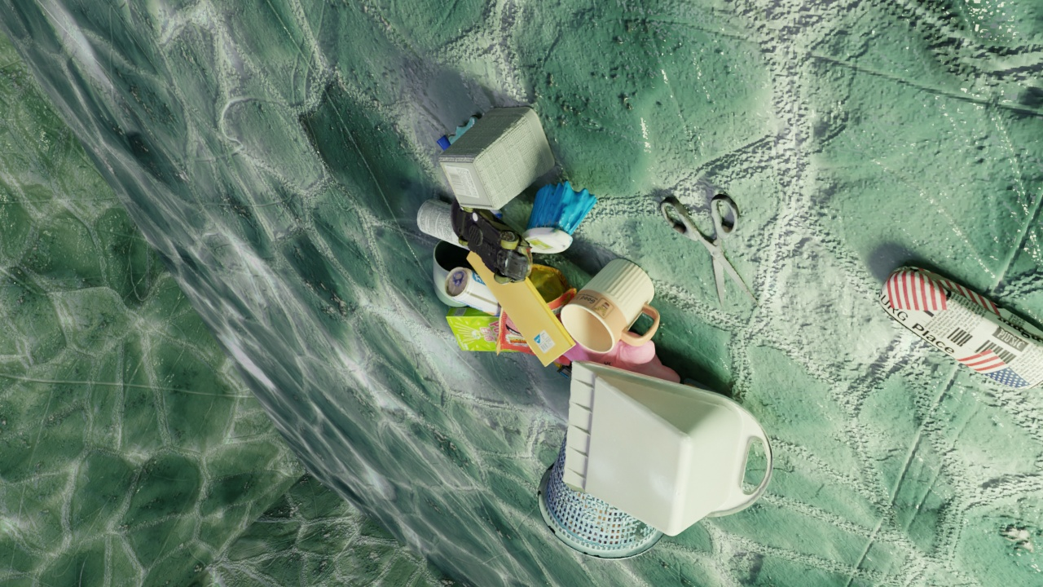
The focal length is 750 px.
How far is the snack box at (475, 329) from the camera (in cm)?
129.1
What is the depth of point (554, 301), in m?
1.151
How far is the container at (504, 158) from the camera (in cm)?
95.4
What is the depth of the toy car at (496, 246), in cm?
98.6
